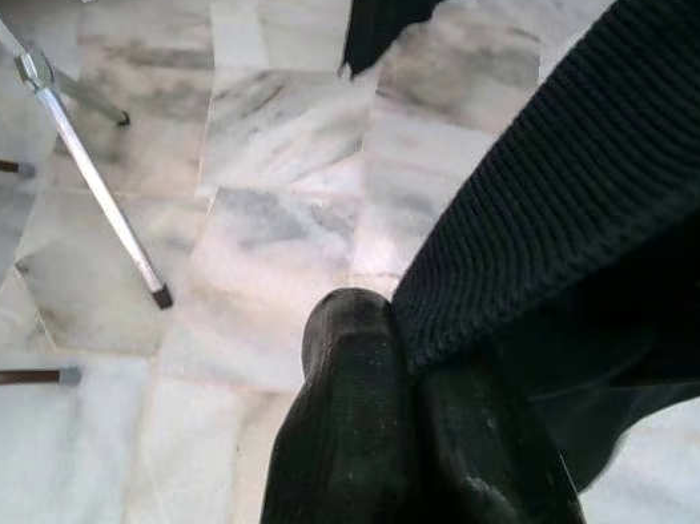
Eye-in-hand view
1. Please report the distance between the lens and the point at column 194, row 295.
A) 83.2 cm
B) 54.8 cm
A)
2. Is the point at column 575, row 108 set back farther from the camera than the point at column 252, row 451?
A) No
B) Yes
A)
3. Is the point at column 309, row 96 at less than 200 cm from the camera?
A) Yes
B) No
A)
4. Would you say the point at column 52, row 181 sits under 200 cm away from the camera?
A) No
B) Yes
B)
